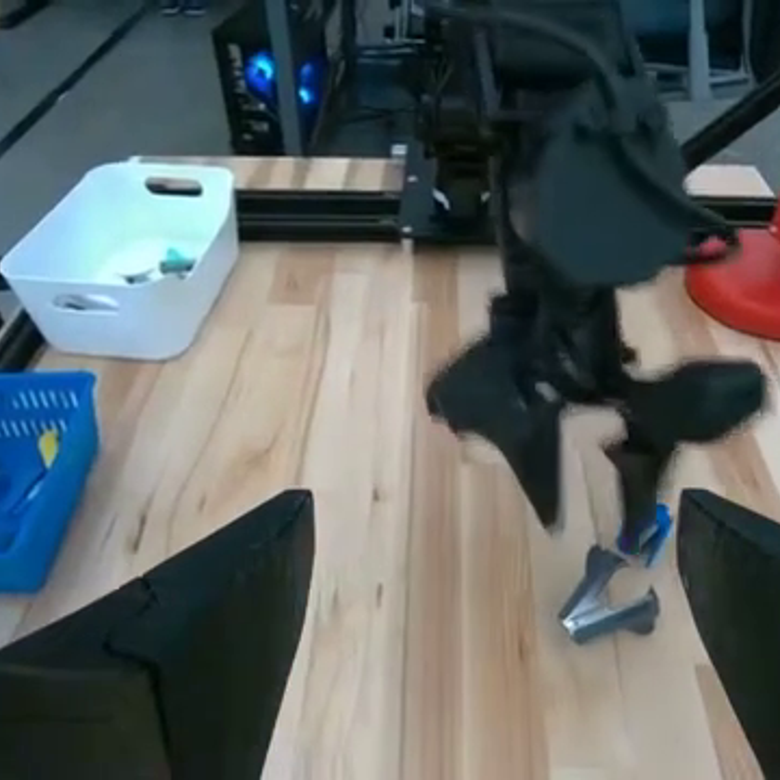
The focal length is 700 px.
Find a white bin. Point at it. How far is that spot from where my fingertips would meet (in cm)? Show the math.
Where the fingertips would meet: at (500, 519), depth ≈ 11.0 cm
White bin: at (144, 213), depth ≈ 68.1 cm
Forward = object depth - fingertip depth = 68.1 - 11.0 = 57.1 cm
Right of the fingertips ≈ -29.4 cm
Down from the fingertips ≈ -19.8 cm
Total distance = √(forward² + right² + down²) = √(57.1² + (-29.4)² + (-19.8)²) = 67.2 cm
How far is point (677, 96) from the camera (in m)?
2.15
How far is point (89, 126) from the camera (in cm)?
285.6
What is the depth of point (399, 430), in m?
0.53
